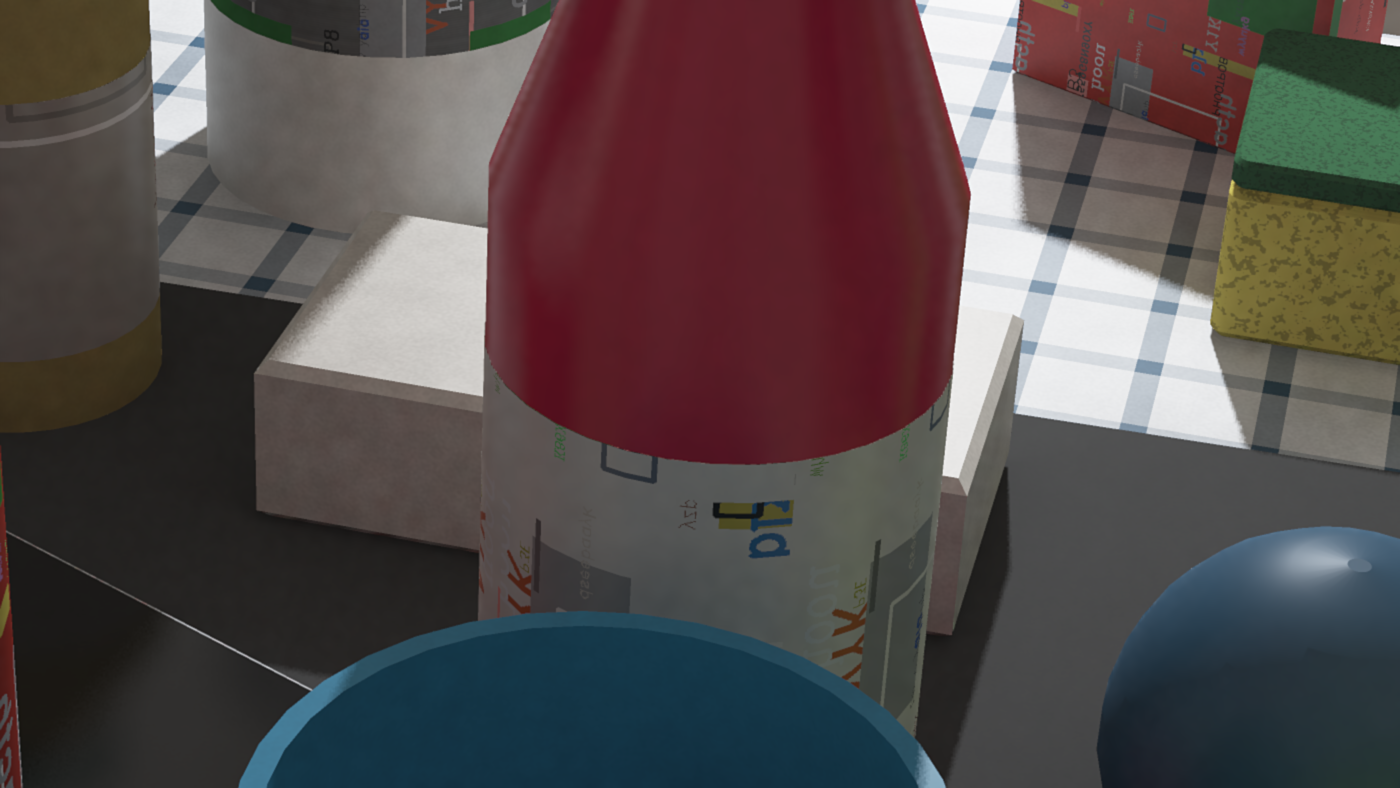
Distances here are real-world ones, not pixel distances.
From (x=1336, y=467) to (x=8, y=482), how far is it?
244 millimetres

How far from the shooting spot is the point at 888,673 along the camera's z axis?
0.437 metres

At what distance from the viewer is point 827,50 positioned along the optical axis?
39.2cm

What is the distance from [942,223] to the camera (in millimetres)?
408

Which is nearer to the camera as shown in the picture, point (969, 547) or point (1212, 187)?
point (969, 547)

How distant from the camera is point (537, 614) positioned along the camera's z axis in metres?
0.398

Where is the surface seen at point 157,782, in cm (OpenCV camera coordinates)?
(-8.3, 6.0, 52.0)

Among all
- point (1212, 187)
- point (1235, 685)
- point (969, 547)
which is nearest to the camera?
point (1235, 685)

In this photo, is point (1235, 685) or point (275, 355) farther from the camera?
point (275, 355)

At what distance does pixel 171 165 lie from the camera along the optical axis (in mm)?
712

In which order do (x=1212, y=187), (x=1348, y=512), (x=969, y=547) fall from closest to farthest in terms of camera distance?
(x=969, y=547) → (x=1348, y=512) → (x=1212, y=187)

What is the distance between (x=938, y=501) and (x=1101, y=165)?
30.9cm

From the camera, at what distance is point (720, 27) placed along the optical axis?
38.9 centimetres

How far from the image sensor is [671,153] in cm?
39.3

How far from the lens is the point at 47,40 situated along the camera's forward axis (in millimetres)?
581

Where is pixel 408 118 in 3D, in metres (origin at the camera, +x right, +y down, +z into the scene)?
(-0.058, -0.055, 0.677)

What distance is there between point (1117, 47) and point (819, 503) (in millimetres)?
358

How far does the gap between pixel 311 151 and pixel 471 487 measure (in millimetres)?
125

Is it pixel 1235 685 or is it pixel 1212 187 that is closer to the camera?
pixel 1235 685

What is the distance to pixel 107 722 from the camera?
0.532 m

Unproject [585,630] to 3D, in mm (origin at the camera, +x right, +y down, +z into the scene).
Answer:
(-13, 28, 397)

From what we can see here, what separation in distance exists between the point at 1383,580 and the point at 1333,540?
1.2cm

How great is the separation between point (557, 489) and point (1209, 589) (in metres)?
0.116
